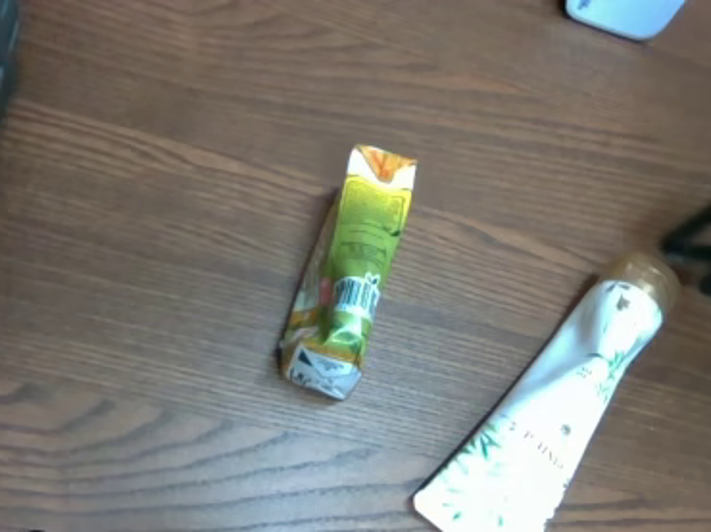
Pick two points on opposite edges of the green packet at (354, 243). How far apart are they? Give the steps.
True size ~ 13.9 cm
Edge pixels: (312, 389), (382, 151)
Size in the image = sqrt((382 - 312)**2 + (389 - 151)**2) = 248 px
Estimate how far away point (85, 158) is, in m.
0.359
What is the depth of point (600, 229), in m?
0.446
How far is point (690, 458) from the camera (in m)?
0.409
